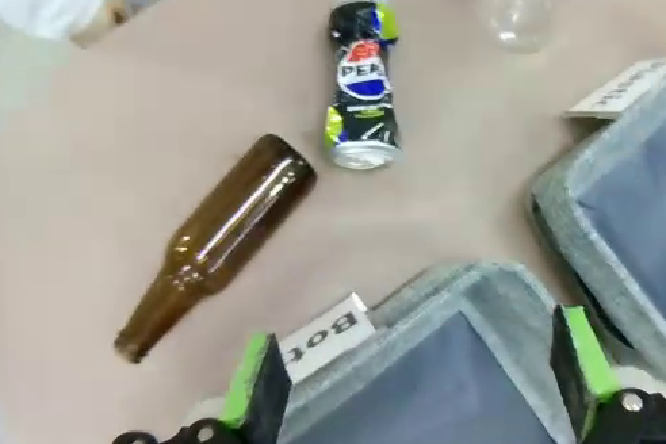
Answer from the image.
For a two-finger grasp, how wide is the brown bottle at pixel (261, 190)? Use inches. Just about 2.0 inches.
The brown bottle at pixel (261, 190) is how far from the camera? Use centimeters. About 32.8 centimeters.
